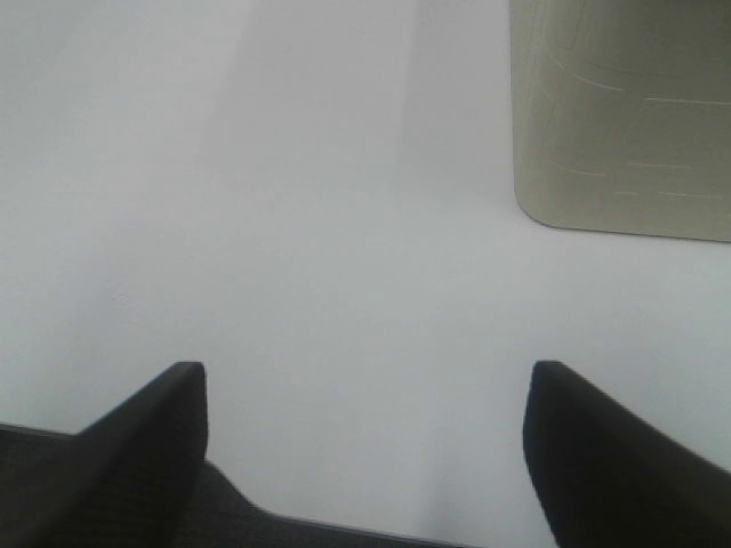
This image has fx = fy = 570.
the spot at <530, 53> distance to camera (m)	0.367
the spot at <126, 262>/the spot at <627, 502> farther from lens	spot at <126, 262>
larger camera distance the spot at <436, 339> or the spot at <265, 518>	spot at <436, 339>
range the spot at <141, 179> to the spot at <627, 502> (m)	0.407
the spot at <184, 380> observed depth (m)	0.105
the spot at <141, 179> z-depth (m)	0.423
real distance the spot at <126, 262> to the spot at <436, 339> (m)	0.212
